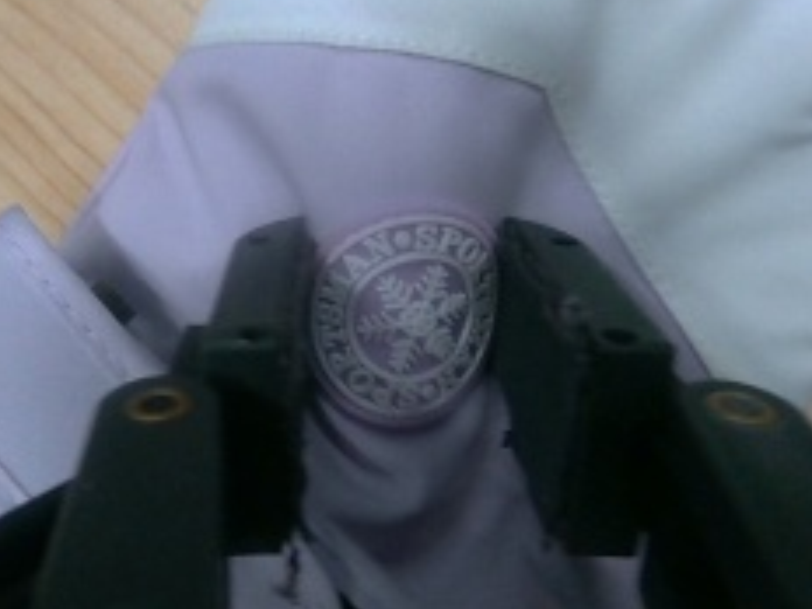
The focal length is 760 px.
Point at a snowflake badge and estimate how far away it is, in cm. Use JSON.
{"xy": [404, 292], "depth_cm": 9.8}
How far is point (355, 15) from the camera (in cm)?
9.5
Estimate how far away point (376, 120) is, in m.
0.097
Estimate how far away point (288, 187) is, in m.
0.100
